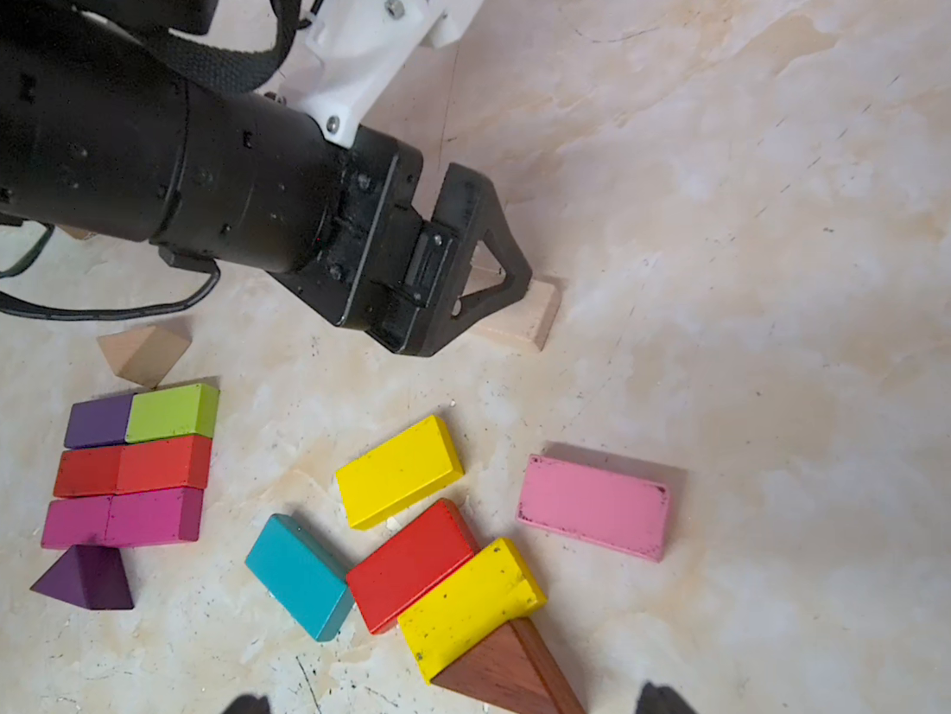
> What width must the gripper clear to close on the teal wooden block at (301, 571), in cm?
3.5 cm
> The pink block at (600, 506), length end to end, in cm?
6.2 cm
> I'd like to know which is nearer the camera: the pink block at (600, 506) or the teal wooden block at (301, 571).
the pink block
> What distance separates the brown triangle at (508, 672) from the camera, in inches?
8.9 in
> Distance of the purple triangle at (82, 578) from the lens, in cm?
33.3 cm
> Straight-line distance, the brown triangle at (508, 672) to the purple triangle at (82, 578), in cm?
25.6 cm
